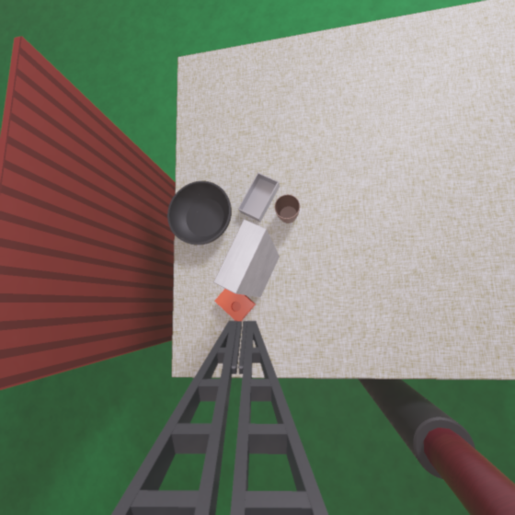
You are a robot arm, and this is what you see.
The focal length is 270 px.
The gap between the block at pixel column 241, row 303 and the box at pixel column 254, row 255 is 0.7 cm.
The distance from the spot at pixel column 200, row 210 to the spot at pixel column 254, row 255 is 28.4 cm.
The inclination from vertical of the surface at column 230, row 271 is 90°.
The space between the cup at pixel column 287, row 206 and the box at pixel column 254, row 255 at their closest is 6.1 cm.
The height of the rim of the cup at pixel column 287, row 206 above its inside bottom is 4.8 cm.
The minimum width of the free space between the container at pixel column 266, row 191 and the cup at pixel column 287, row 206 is 2.2 cm.
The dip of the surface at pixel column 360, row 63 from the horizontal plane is 0°.
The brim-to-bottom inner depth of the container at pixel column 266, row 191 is 2.2 cm.
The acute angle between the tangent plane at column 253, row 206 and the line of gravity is 90°.
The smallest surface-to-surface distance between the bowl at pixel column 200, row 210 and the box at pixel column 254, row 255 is 8.1 cm.
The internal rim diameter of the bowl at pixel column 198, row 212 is 12.4 cm.
